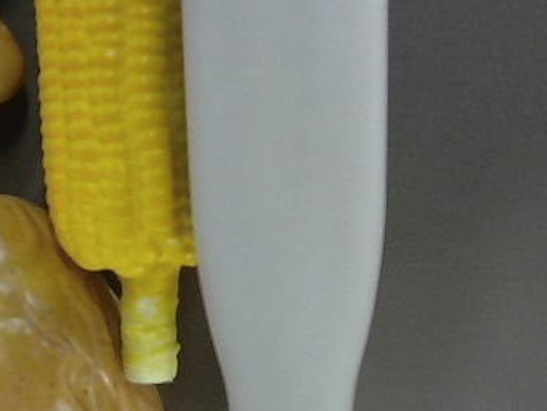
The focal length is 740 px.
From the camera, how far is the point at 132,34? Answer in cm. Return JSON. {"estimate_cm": 16.5}
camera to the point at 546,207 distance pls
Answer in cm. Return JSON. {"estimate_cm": 21.0}
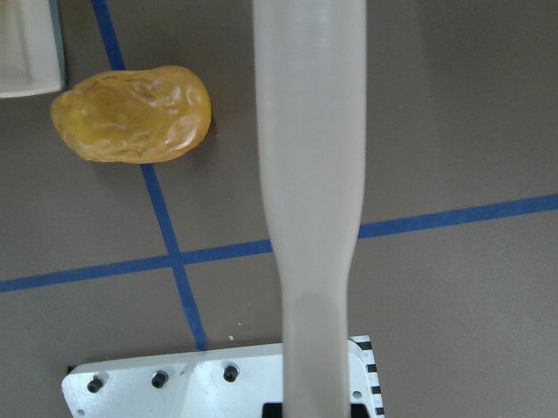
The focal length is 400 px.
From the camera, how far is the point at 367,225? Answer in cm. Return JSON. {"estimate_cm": 27.1}
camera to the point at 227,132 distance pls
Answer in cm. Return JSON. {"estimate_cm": 27.0}
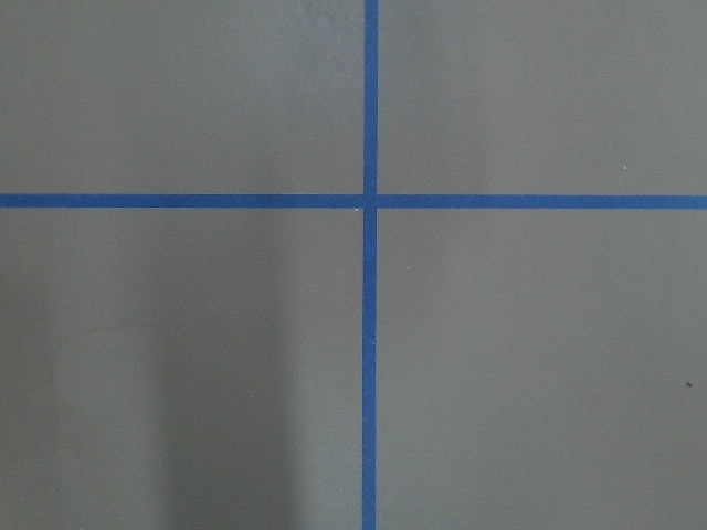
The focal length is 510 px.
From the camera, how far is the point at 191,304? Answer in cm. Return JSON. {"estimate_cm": 36.6}
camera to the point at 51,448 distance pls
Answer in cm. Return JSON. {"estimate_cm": 36.2}
